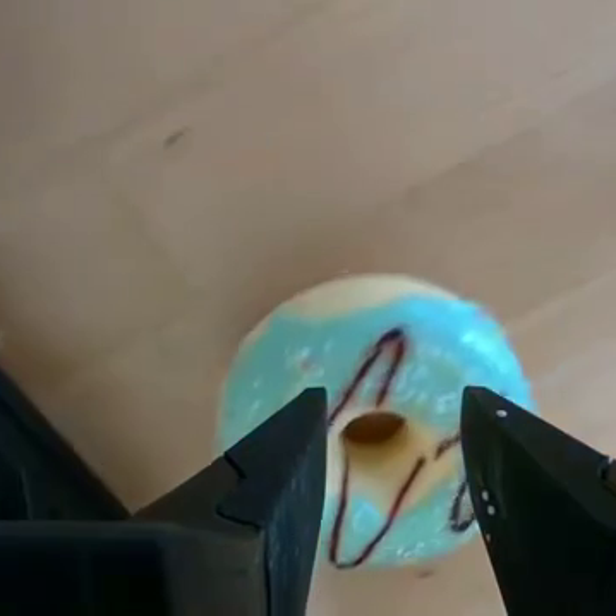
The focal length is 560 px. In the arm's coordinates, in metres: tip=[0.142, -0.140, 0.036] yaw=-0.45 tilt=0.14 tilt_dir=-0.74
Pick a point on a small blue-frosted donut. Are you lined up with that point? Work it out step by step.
Small blue-frosted donut: at (376, 338)
Going straight down, the gripper lands at: (363, 375)
Offset right in the picture ≈ 0.003 m
Offset up in the picture ≈ 0.008 m
Picture right, in the arm's axes = (cos(yaw), sin(yaw)) = (cos(-0.45), sin(-0.45)) = (0.900, -0.435)
Picture up, in the arm's axes = (-sin(yaw), cos(yaw)) = (0.435, 0.900)
Move = offset right × picture right + offset up × picture up = 0.003 × (0.900, -0.435) + 0.008 × (0.435, 0.900) = (0.006, 0.006) m
New position = tip + move = (0.142, -0.140) + (0.006, 0.006) = (0.148, -0.134) m
Length of the move = √(0.006² + 0.006²) = 0.008 m
Lined up (within 0.02 m)? 0.008 < 0.02, so yes
